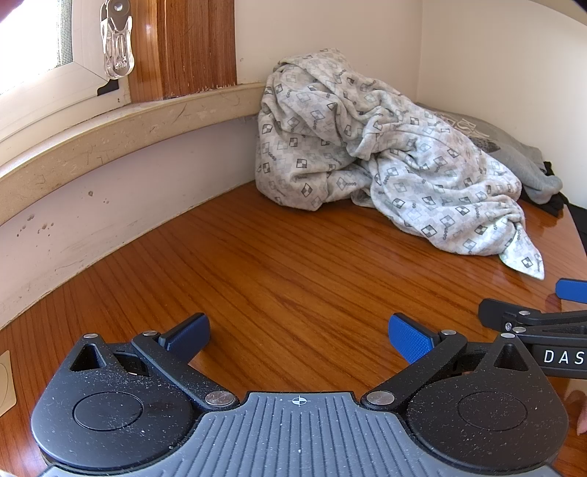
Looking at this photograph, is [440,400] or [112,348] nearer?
[440,400]

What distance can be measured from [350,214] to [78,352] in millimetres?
261

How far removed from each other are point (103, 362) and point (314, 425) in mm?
70

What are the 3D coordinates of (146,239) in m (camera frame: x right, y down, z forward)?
(-0.153, -0.008, 0.245)

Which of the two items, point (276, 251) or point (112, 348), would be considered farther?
point (276, 251)

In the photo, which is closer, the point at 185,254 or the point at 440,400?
the point at 440,400

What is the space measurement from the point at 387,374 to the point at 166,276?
0.590 feet

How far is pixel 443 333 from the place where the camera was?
0.300ft

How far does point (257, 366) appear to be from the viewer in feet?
0.477

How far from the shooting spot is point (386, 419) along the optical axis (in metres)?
0.052

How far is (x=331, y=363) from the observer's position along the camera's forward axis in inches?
5.81

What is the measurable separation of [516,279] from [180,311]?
29.3cm

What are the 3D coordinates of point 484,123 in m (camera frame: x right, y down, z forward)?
(0.460, -0.305, 0.502)

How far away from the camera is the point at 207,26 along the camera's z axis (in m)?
0.183

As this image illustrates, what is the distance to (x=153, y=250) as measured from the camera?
0.231 metres

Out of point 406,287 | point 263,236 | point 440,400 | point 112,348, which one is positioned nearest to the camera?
point 440,400

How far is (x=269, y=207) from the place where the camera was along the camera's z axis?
0.955 feet

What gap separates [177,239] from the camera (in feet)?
0.801

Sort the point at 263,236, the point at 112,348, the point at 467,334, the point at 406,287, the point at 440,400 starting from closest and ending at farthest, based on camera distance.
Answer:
the point at 440,400
the point at 112,348
the point at 467,334
the point at 406,287
the point at 263,236

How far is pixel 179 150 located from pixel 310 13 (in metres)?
0.278

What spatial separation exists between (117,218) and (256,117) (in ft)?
0.647

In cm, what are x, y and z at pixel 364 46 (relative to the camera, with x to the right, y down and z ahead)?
(12.8, -38.8, 41.2)

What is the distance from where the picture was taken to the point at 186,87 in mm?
207
